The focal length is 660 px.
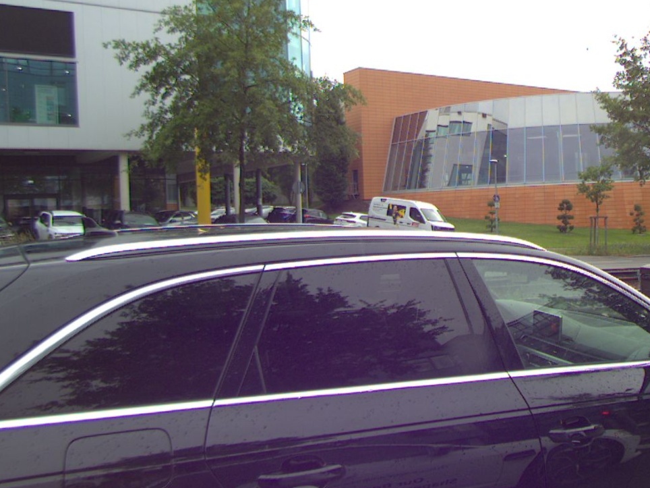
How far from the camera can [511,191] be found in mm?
52268

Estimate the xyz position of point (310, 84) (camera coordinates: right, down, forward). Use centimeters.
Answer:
(-49, -573, 2482)

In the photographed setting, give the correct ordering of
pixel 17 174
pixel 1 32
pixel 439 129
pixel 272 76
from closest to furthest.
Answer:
1. pixel 272 76
2. pixel 1 32
3. pixel 17 174
4. pixel 439 129

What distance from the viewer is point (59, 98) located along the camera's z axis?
3248 cm

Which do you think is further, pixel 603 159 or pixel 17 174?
pixel 17 174

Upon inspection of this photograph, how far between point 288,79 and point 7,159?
2325 cm

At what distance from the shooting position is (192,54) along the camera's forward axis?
24.4m

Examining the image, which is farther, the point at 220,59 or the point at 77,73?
the point at 77,73

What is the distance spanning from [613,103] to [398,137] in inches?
1138

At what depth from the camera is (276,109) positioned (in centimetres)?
2281

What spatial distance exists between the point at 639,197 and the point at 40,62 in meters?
41.8

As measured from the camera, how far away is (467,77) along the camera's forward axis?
69005 mm

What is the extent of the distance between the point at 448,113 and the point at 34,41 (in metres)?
34.9

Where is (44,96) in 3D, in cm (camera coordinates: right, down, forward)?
(-1264, -651, 3222)

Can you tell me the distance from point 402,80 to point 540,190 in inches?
801

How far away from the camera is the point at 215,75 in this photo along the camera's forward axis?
24303 millimetres

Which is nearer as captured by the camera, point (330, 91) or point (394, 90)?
point (330, 91)

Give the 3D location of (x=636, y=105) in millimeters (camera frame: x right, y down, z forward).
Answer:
(16646, -7091, 33330)

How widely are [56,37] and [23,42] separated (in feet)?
4.43

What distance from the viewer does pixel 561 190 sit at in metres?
50.7

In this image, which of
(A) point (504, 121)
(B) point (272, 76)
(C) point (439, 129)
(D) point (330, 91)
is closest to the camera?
(B) point (272, 76)

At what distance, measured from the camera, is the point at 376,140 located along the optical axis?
6371 centimetres

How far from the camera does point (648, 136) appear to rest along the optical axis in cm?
3292
